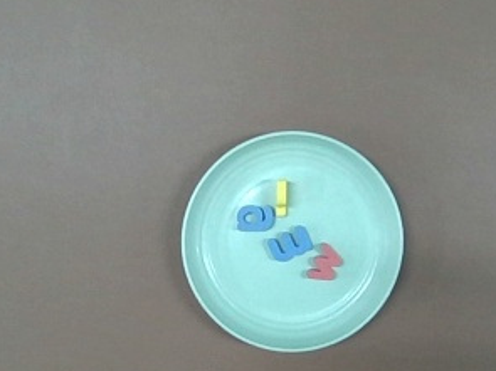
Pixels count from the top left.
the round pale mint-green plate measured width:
7.8in
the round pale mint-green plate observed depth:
24.1in
